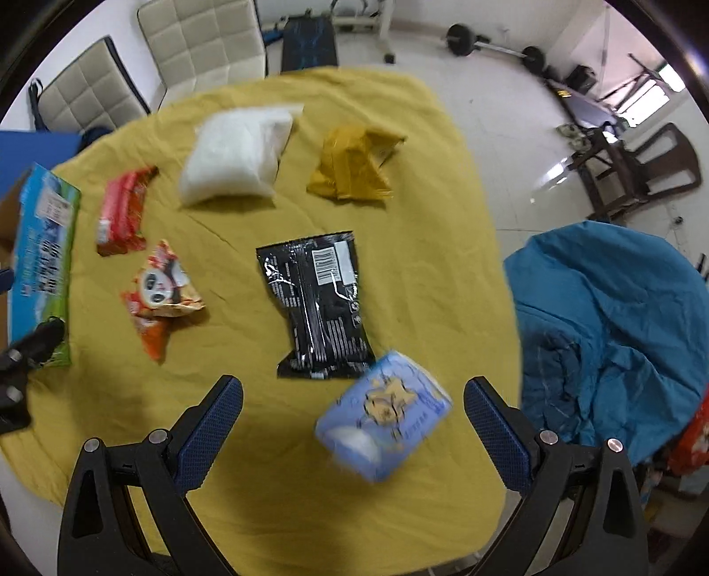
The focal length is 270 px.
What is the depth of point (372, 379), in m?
0.209
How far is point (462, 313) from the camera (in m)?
0.242
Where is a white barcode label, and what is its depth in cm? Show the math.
Position in the image: (323, 258)
Edges: (323, 249), (329, 282)
Span in pixels = √((329 − 323)² + (282 − 249)²) = 34 px
Actual span ≈ 3.0 cm
Distance from the camera = focal length × actual span / span in pixels = 270 × 3.0 / 34 = 23.8 cm
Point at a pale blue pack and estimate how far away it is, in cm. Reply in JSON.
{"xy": [385, 414], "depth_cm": 20.1}
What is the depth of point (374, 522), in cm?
21.8
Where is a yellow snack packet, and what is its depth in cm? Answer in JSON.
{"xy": [355, 150], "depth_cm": 23.1}
